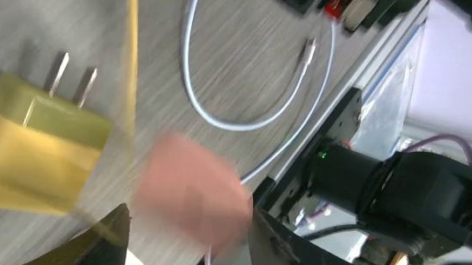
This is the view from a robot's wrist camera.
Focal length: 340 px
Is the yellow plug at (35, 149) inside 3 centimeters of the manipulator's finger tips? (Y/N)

N.

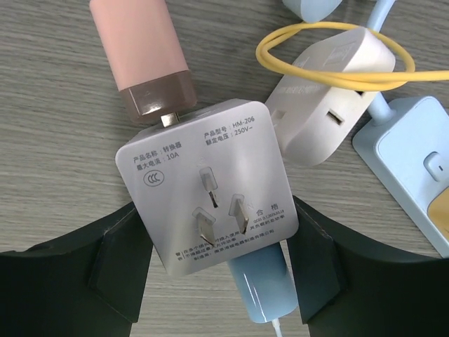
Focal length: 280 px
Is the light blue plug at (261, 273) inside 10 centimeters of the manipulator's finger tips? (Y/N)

Y.

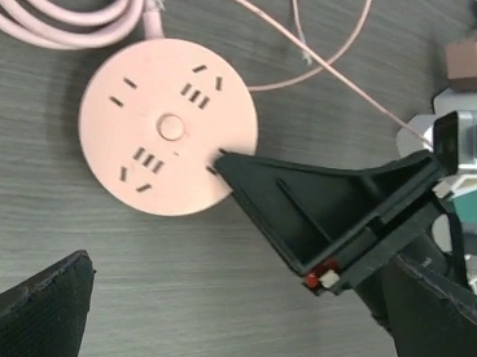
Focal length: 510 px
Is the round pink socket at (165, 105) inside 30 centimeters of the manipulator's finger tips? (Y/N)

Y.

